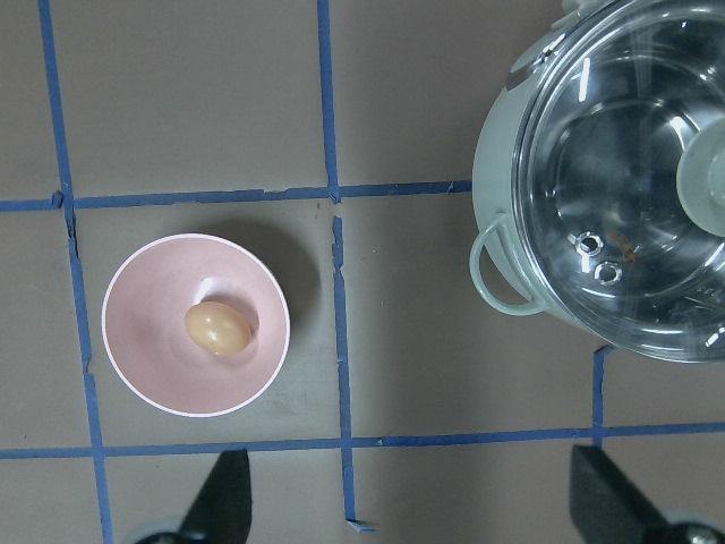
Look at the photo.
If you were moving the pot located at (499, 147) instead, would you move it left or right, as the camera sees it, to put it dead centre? Left
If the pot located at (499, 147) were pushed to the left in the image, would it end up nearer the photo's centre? Yes
